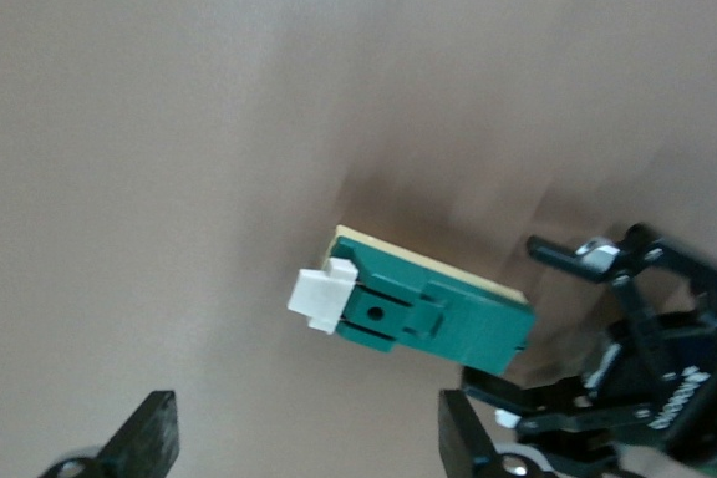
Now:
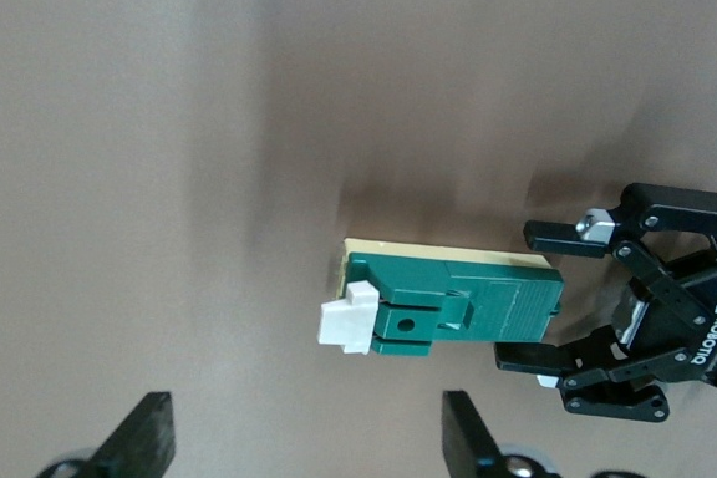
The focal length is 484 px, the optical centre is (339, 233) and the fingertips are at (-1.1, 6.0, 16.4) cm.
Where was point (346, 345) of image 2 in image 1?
[313, 318]
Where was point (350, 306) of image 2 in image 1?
[327, 278]
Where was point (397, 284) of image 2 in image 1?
[377, 269]
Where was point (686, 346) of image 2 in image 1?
[651, 402]
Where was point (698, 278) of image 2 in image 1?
[677, 333]
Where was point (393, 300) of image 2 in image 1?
[369, 284]
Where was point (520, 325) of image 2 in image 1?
[486, 352]
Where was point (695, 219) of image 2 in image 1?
[693, 266]
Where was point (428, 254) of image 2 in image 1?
[412, 258]
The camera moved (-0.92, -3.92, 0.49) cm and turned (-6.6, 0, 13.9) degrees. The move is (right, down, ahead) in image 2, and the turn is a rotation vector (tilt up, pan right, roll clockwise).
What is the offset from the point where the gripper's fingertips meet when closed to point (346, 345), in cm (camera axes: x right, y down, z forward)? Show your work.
Match in image 1: (313, 318)
Lens distortion: small
Corrected for the turn = (313, 318) rotated by (6.6, 0, -13.9) degrees = (328, 266)
Disparity in y = 266 - 345 = -79 px
Pixels from centre = 266 - 233 = 33 px
Depth = (focal length · move down - pixels from centre · move ahead) / disparity = (484 · (-3.92) - 33 · 0.49) / (-79) = (-1897.28 - 16.17) / (-79) = -1913.45 / (-79) = 24.2 cm
Right of the camera = (x - centre x) · depth / focal length = (346 - 339) · 24.2 / 484 = 0.4 cm
Down from the camera = (y - centre y) · depth / focal length = (345 - 233) · 24.2 / 484 = 5.6 cm
From the fingertips = (right, down, depth) - fingertips = (0.4, 5.6, 24.2) - (-1.1, 6.0, 16.4) = (1.5, -0.4, 7.8) cm
Is that point where the fingertips would close? no
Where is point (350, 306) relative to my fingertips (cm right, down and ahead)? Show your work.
Match in image 1: (327, 278)
Lens distortion: small
Corrected for the turn = (327, 278) rotated by (6.6, 0, -13.9) degrees = (331, 224)
Disparity in y = 224 - 306 = -82 px
Pixels from centre = 224 - 233 = -9 px
Depth = (focal length · move down - pixels from centre · move ahead) / disparity = (484 · (-3.92) - (-9) · 0.49) / (-82) = (-1897.28 - (-4.41)) / (-82) = -1892.87 / (-82) = 23.1 cm
Right of the camera = (x - centre x) · depth / focal length = (350 - 339) · 23.1 / 484 = 0.5 cm
Down from the camera = (y - centre y) · depth / focal length = (306 - 233) · 23.1 / 484 = 3.5 cm
From the fingertips = (right, down, depth) - fingertips = (0.5, 3.5, 23.1) - (-1.1, 6.0, 16.4) = (1.6, -2.5, 6.7) cm
Is that point where the fingertips would close? no
